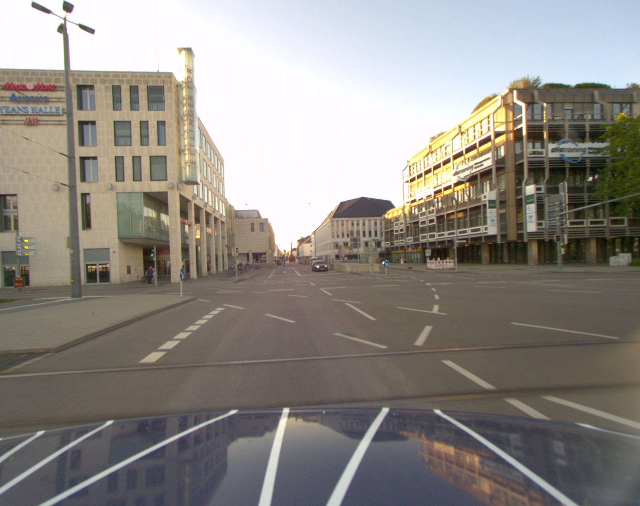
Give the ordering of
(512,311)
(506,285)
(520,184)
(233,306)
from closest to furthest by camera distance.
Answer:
1. (512,311)
2. (233,306)
3. (506,285)
4. (520,184)

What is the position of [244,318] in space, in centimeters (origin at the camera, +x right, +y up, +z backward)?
(-222, -191, -820)

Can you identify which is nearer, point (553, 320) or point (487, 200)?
point (553, 320)

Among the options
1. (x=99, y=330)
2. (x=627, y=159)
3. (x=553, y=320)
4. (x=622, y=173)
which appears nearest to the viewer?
(x=99, y=330)

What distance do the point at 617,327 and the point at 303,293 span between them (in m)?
11.4

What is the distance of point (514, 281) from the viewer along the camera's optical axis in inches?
720

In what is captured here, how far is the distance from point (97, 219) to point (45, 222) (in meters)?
4.80

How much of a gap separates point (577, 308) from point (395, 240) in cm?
6201

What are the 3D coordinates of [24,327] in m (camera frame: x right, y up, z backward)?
(-7.52, -1.88, -6.54)

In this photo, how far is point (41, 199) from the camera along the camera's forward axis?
83.5 feet

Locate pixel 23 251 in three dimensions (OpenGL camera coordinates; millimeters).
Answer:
(-25223, 116, -22043)

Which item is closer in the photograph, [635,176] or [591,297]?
[591,297]

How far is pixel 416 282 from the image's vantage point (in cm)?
1932

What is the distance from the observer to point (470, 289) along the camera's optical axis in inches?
583

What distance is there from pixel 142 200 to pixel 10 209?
12.6 m

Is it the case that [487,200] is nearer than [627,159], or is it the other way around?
[627,159]

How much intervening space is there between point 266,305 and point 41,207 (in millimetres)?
29487

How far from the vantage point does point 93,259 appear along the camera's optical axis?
86.6 ft

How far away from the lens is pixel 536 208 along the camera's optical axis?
35103 mm

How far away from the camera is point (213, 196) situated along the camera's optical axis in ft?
143

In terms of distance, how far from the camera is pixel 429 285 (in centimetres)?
1708

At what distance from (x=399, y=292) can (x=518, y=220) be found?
30636mm

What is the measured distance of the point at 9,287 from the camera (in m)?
24.8
